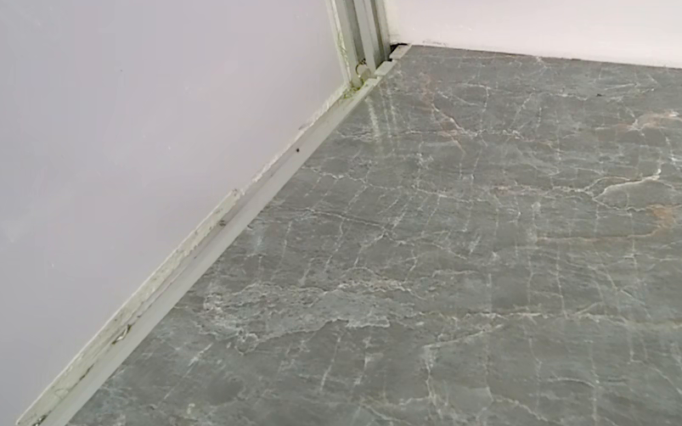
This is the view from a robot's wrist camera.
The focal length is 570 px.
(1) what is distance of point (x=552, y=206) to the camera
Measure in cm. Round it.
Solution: 29 centimeters
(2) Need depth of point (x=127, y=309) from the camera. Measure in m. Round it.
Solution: 0.37 meters
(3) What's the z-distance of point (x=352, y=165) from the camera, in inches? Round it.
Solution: 14 inches
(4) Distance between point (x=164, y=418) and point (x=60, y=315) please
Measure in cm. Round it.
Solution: 11 centimeters
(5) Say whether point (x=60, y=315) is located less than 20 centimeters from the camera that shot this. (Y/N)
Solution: N
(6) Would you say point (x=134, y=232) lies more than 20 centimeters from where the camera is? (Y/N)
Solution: Y
